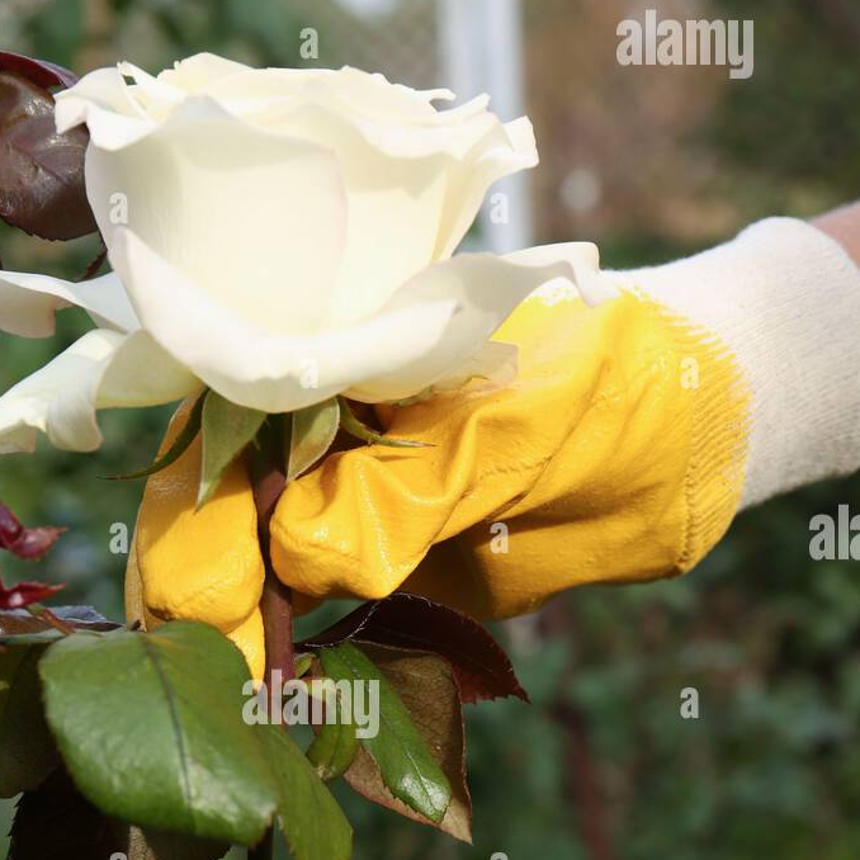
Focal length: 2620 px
### The rose petal at (231, 211): how long? Round it.
5 centimeters

### Compare the rose petal at (231, 211) with the yellow rubber glove at (475, 468): which one is closer to the camera?
The rose petal

### How far off is the yellow rubber glove at (475, 468) from the rose petal at (231, 211)? Round it.
10 centimeters

### So how far away from us is the white rose at (275, 249) in this picture? Round it.
45 centimeters

